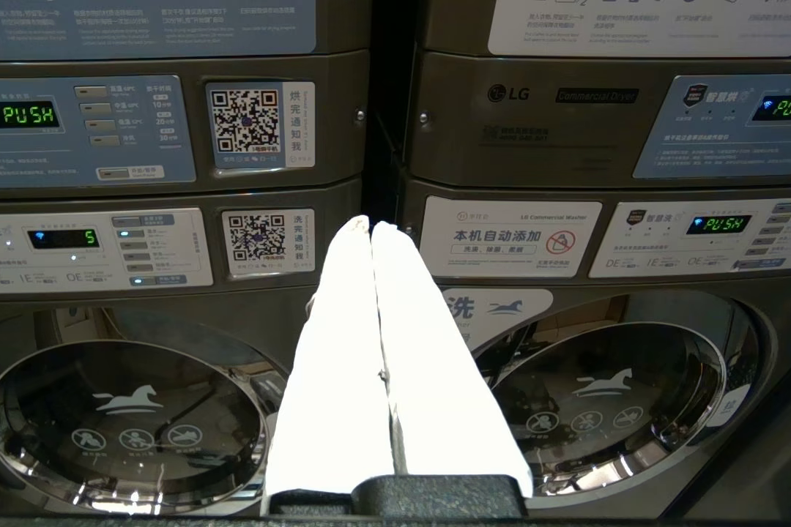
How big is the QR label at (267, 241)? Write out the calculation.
Actual size ≈ 10.0 cm
Edges: (226, 243), (314, 240)
Size in pixels = √((314 - 226)² + (243 - 240)²) = 88 px
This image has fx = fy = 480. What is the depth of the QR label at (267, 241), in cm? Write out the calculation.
Depth = focal length · actual size / size in pixels = 480 · 10.0 / 88 = 54.5 cm
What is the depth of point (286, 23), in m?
0.414
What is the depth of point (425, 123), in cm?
49.6
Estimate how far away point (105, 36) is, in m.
0.401
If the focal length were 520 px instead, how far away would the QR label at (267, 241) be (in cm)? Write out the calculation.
Depth = focal length · actual size / size in pixels = 520 · 10.0 / 88 = 59.1 cm
